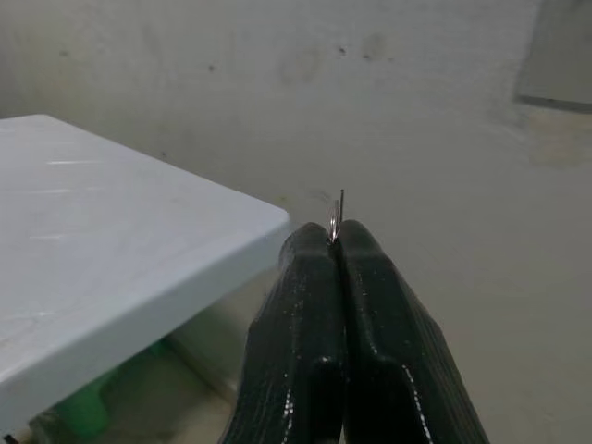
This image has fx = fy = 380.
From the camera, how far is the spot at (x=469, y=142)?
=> 0.348 m
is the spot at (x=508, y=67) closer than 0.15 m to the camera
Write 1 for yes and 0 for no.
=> 0
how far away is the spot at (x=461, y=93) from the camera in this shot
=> 0.339 m
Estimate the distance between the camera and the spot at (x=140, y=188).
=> 0.439 m
